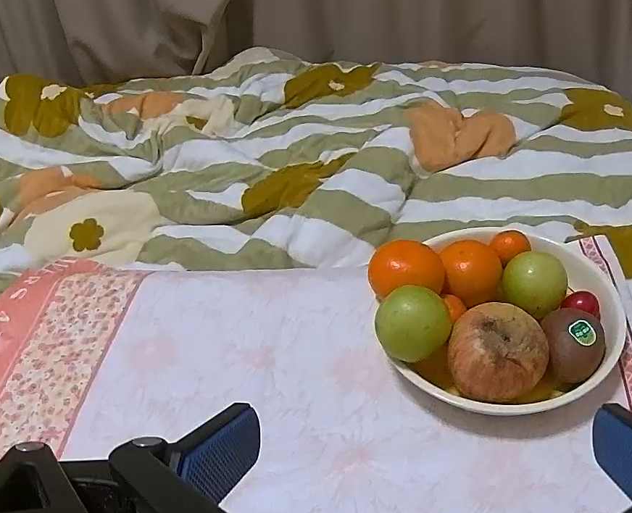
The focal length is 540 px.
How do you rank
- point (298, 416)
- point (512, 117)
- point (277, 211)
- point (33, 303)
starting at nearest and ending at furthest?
point (298, 416), point (33, 303), point (277, 211), point (512, 117)

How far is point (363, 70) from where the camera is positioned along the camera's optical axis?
1.358 metres

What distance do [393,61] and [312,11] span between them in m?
0.281

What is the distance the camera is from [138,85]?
1466 millimetres

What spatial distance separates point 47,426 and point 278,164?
73.7 centimetres

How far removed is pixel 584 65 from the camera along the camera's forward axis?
1.384m

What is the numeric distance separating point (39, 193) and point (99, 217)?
0.758ft

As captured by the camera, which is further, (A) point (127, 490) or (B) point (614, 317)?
(B) point (614, 317)

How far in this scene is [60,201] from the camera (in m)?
1.018

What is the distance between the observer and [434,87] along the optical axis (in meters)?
1.221

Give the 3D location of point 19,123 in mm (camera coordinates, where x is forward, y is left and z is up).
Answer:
(1179, 750, 331)

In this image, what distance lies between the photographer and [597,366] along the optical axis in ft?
1.162

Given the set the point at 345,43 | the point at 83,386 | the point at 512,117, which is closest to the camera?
the point at 83,386

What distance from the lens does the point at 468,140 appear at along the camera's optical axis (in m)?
0.992

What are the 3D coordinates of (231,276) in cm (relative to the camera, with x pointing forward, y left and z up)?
(54.3, 8.5, -1.9)

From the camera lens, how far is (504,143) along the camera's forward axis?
3.233 ft

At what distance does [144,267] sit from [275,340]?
48.1cm

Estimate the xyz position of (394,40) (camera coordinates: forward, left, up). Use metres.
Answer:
(1.470, -0.206, 0.623)

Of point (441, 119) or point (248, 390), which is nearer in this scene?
point (248, 390)

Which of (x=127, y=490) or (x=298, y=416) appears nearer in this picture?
(x=127, y=490)

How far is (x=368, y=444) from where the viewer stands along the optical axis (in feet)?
1.221

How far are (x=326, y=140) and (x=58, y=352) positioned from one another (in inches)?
28.08

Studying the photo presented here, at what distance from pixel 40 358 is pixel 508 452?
43.9 cm
